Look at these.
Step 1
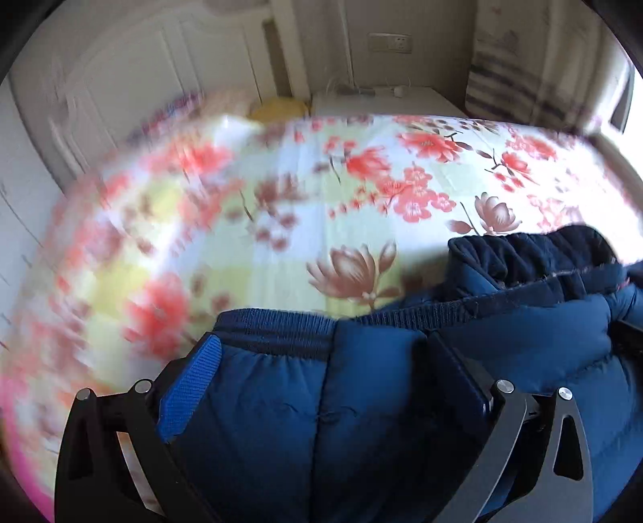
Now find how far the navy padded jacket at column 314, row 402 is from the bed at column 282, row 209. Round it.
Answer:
19 centimeters
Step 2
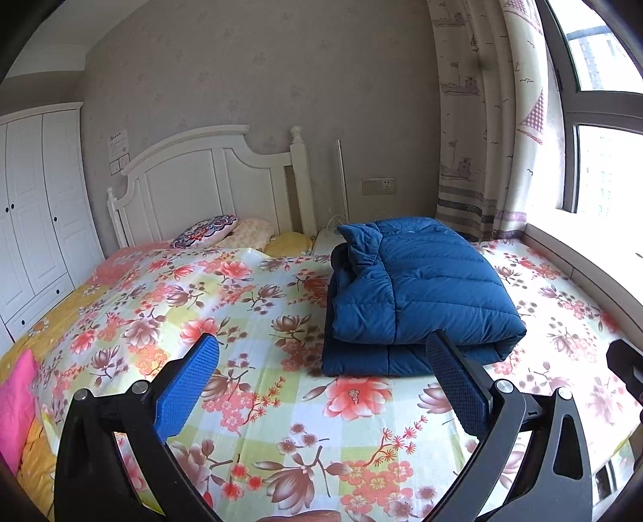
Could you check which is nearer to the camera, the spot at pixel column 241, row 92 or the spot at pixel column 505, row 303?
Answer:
The spot at pixel column 505, row 303
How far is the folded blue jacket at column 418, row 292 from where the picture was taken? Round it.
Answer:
25 centimeters
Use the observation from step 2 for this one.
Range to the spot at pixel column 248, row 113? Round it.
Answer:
108 centimeters
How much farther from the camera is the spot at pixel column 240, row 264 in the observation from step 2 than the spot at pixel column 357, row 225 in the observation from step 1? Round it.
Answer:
38 centimeters
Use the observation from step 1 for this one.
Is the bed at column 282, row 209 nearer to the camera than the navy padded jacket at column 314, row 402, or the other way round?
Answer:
The navy padded jacket
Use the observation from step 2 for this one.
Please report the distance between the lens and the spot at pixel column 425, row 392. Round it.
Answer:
24 centimeters
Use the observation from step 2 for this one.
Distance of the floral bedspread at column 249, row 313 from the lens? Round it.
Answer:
43 centimeters
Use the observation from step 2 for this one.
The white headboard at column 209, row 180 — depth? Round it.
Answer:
122 centimeters
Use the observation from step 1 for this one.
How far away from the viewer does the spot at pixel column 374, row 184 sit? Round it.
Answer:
24 centimeters
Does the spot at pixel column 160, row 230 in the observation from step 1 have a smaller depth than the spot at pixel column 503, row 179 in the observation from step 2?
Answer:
Yes
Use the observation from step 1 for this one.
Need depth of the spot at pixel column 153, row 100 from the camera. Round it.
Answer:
71 centimeters
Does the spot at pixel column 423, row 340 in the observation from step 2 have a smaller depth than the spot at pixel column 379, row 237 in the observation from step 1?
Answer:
No
